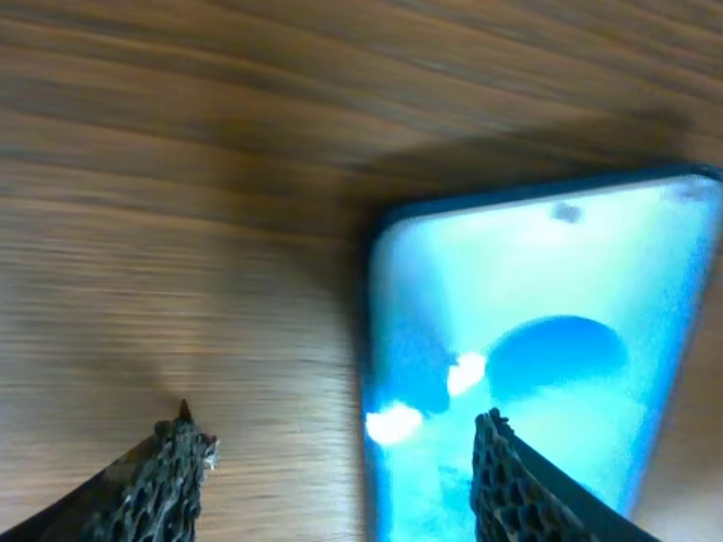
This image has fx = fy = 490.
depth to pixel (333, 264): 9 centimetres.
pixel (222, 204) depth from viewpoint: 8 centimetres.
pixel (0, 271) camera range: 7 centimetres.
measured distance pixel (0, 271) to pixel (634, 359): 13 centimetres.
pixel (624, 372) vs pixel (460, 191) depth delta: 2 centimetres.
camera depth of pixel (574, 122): 10 centimetres.
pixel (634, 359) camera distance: 12 centimetres.
